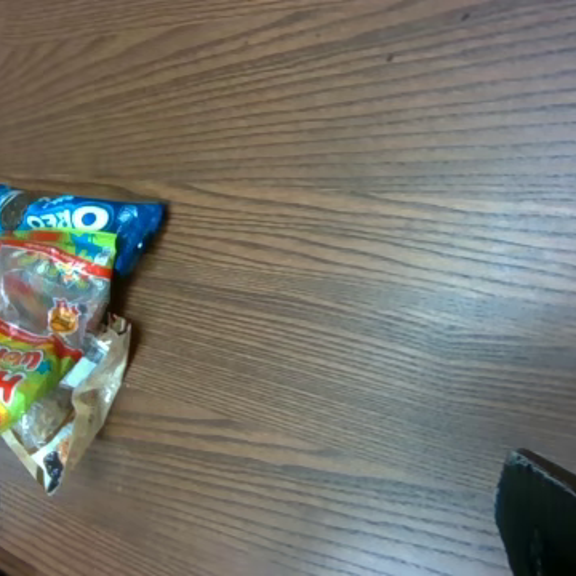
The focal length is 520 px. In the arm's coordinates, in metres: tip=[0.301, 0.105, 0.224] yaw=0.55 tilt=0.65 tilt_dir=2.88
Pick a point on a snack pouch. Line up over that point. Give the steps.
Snack pouch: at (0, 365)
Spot straight below the gripper: (429, 354)
Offset right in the picture ≈ -0.271 m
Offset up in the picture ≈ -0.015 m
Picture right, in the arm's axes = (cos(yaw), sin(yaw)) = (cos(0.55), sin(0.55)) = (0.853, 0.523)
Picture up, in the arm's axes = (-sin(yaw), cos(yaw)) = (-0.523, 0.853)
Move = offset right × picture right + offset up × picture up = -0.271 × (0.853, 0.523) + (-0.015) × (-0.523, 0.853) = (-0.223, -0.155) m
Target = tip + move = (0.301, 0.105) + (-0.223, -0.155) = (0.078, -0.050) m
Length of the move = √((-0.223)² + (-0.155)²) = 0.272 m
Lined up already (within 0.02 m)? 0.272 ≥ 0.02, so no
